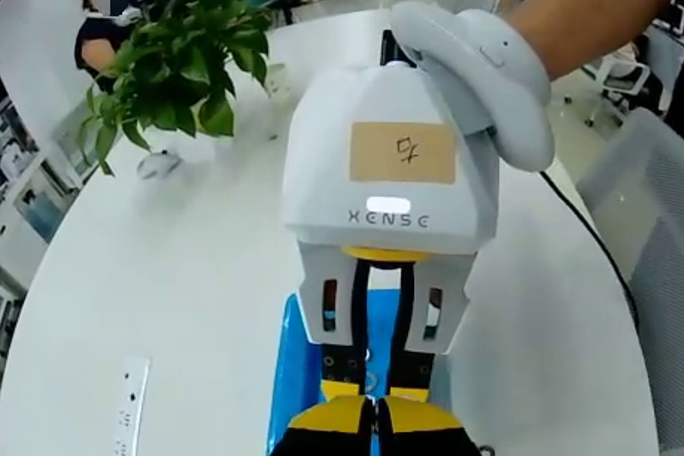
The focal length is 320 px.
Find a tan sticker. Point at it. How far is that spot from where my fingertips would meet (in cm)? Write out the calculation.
Where the fingertips would meet: pixel (382, 401), depth ≈ 11.6 cm
Tan sticker: pixel (412, 152), depth ≈ 7.4 cm
Forward = object depth - fingertip depth = 7.4 - 11.6 = -4.2 cm
Right of the fingertips ≈ 0.6 cm
Down from the fingertips ≈ -8.3 cm
Total distance = √(forward² + right² + down²) = √((-4.2)² + 0.6² + (-8.3)²) = 9.3 cm
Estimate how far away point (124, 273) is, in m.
0.40
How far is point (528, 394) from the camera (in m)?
0.24
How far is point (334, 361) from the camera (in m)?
0.16
